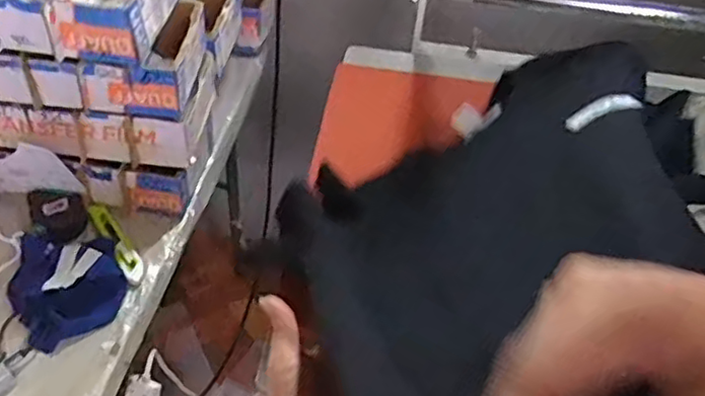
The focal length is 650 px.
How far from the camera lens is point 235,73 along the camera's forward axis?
122.8cm

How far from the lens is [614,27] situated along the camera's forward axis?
109.3 centimetres

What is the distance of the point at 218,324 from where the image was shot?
5.715 feet

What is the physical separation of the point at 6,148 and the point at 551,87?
70.8cm

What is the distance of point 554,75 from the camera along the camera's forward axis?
28.84 inches

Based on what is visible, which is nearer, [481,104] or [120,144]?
[120,144]

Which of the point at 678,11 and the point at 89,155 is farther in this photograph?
the point at 678,11

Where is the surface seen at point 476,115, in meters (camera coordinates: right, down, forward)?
(0.146, -0.097, 0.791)

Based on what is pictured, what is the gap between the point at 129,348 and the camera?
78.9cm

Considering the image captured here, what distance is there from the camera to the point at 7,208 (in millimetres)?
893

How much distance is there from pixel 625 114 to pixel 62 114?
65.9 cm

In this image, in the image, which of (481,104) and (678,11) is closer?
(481,104)

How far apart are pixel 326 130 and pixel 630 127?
1.769 ft

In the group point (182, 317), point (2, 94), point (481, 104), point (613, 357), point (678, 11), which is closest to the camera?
point (613, 357)

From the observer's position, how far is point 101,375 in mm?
743

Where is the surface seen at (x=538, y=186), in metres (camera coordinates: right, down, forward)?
(0.191, -0.011, 0.690)

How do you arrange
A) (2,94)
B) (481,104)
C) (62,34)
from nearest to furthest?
(62,34) → (2,94) → (481,104)

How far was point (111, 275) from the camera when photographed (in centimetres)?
80.5

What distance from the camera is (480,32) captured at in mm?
1234

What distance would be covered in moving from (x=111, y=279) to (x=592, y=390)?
0.713 metres

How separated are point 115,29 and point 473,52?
2.366ft

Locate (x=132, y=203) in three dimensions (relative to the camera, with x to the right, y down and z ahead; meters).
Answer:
(-0.315, 0.007, 0.912)

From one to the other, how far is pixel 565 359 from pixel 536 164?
51.5 centimetres
